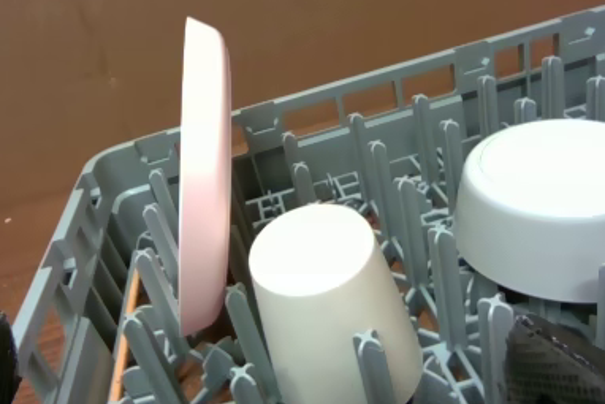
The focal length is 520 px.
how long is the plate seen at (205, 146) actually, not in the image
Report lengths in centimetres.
14.8 centimeters

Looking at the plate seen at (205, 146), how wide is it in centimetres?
2.2 centimeters

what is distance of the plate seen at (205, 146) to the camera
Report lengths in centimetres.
22.8 centimeters

